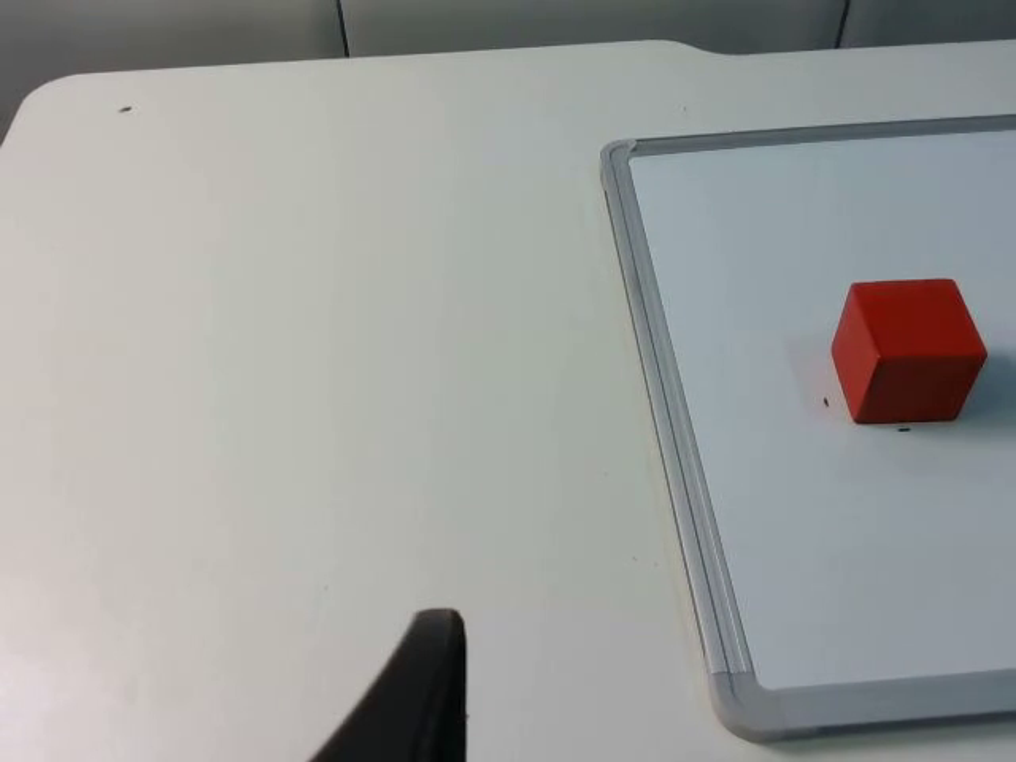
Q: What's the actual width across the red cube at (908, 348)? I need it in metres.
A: approximately 0.07 m
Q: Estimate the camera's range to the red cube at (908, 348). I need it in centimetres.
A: approximately 44 cm
